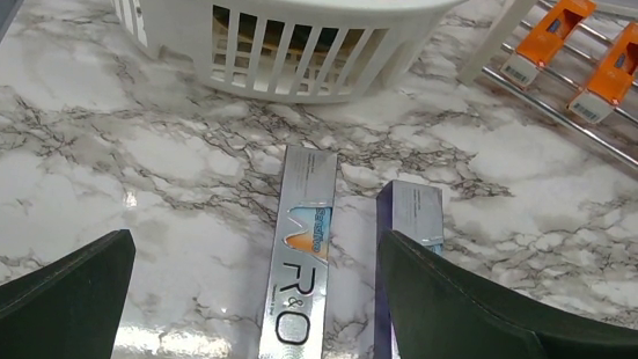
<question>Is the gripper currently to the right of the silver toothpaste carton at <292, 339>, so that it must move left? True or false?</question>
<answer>false</answer>
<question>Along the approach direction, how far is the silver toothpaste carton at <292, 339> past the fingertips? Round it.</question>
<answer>roughly 0.04 m</answer>
